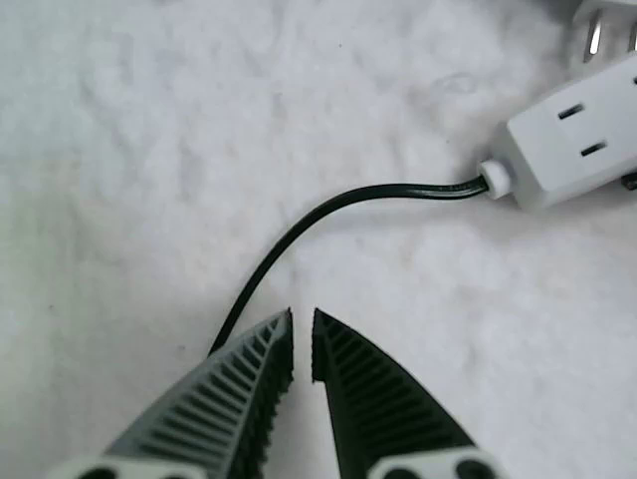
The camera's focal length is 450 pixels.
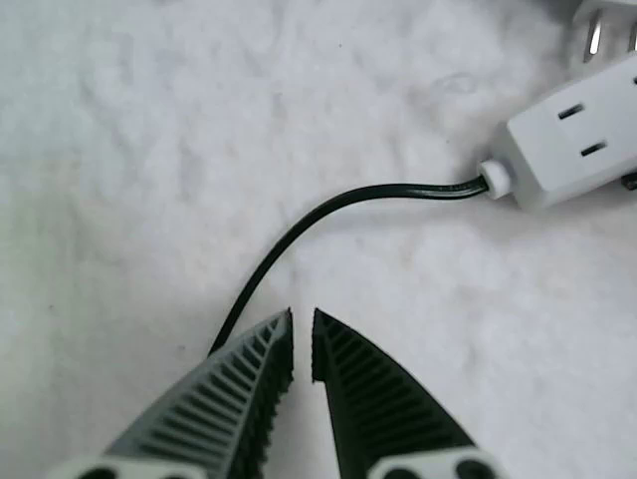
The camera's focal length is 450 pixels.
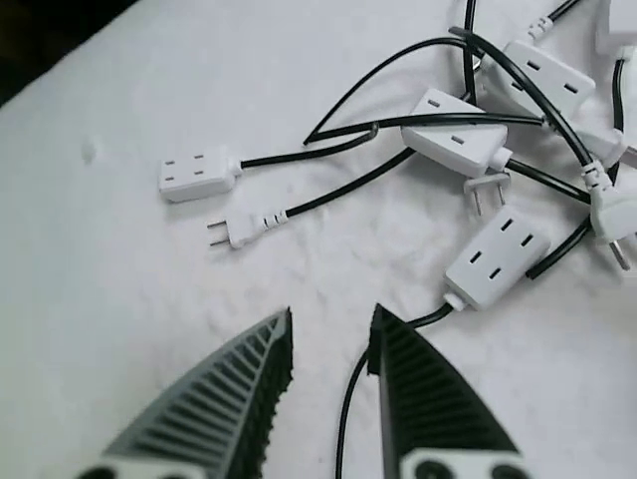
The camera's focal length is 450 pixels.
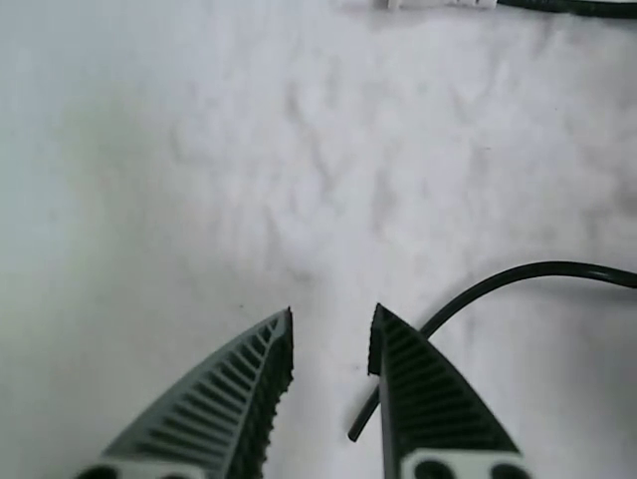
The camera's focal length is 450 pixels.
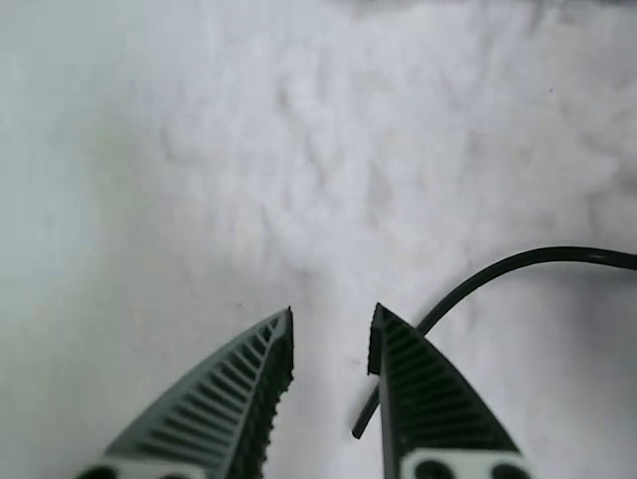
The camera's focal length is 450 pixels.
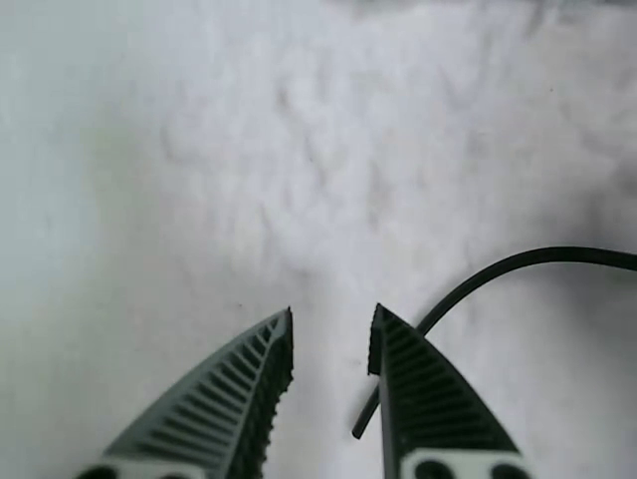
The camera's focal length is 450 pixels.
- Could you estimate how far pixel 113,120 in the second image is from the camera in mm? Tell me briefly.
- Roughly 164mm.
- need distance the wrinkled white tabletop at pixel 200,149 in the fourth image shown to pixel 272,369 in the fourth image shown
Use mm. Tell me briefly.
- Estimated: 107mm.
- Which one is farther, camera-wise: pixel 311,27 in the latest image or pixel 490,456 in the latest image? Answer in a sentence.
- Pixel 311,27 in the latest image is farther.
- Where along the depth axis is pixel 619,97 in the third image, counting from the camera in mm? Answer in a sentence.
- It's 232mm away.
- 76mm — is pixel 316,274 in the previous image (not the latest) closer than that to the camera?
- No
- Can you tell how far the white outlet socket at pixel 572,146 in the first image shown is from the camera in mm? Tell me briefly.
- Maybe 125mm.
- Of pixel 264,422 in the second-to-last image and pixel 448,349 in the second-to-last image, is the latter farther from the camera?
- Yes
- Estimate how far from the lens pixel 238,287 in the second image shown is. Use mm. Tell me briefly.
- Looks like 146mm.
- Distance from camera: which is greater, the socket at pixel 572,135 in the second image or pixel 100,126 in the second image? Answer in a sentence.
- Pixel 100,126 in the second image is deeper.
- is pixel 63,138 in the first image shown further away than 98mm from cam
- Yes
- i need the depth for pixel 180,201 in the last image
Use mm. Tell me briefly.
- 179mm or so.
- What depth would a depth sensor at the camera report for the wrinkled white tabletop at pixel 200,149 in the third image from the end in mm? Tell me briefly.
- 181mm or so.
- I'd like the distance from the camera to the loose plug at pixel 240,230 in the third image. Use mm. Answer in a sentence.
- The camera is 285mm from the loose plug at pixel 240,230 in the third image.
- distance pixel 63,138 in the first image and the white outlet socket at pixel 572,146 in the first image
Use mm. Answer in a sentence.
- I'd say 169mm.
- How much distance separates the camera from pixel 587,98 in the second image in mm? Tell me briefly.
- 128mm from the camera.
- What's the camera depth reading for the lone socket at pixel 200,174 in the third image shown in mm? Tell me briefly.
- Estimated at 294mm.
